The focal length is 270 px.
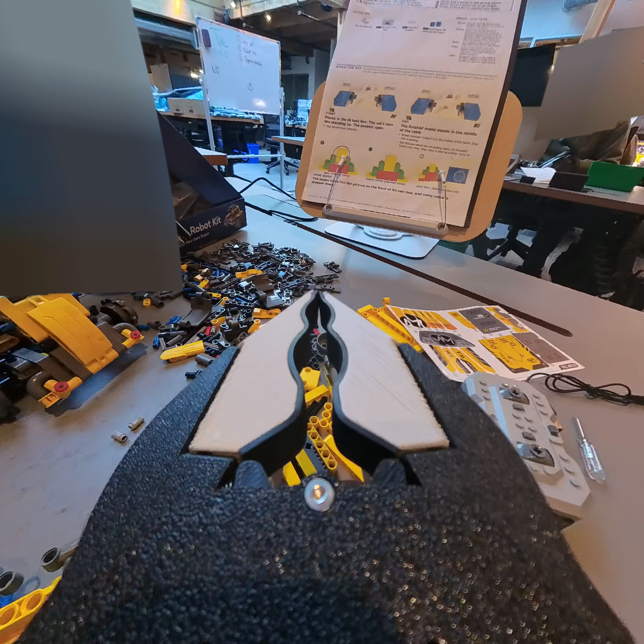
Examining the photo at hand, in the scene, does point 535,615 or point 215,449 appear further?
point 215,449

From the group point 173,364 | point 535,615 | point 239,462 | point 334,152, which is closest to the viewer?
point 535,615

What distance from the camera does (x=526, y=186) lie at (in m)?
1.24

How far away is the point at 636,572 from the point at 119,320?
43.1 cm

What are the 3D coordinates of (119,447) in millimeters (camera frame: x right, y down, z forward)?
(-146, 90, 194)

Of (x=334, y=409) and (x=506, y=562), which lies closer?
(x=506, y=562)

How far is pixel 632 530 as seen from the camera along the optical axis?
17.6cm

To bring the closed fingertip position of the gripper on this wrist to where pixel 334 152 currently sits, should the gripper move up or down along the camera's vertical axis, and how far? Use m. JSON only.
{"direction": "up", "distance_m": 0.286}

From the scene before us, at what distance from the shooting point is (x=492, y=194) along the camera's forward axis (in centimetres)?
43.5

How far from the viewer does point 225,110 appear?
2.82 metres

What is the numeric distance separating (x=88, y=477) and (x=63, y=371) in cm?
8.6

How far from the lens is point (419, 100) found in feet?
1.46

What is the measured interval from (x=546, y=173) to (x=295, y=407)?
1.91 metres

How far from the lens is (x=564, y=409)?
25.2 cm

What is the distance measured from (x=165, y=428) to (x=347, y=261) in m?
0.44

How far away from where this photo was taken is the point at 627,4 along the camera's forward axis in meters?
3.86

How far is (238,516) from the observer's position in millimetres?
48

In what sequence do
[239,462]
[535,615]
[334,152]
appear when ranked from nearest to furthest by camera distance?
[535,615]
[239,462]
[334,152]

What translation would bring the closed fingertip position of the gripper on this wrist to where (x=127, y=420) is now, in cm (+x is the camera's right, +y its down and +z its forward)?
(-15.2, 9.1, 5.8)

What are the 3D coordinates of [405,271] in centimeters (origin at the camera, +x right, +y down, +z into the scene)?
(14.4, -8.7, 46.5)

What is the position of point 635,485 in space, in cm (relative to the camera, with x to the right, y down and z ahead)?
(23.2, 12.1, 20.0)

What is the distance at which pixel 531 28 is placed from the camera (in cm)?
484.3

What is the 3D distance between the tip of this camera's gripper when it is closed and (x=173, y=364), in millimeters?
186

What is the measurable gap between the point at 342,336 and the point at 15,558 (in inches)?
8.39

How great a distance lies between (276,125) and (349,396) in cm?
548.1

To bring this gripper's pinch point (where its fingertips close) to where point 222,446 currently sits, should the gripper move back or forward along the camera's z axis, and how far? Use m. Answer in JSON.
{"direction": "back", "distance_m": 0.089}
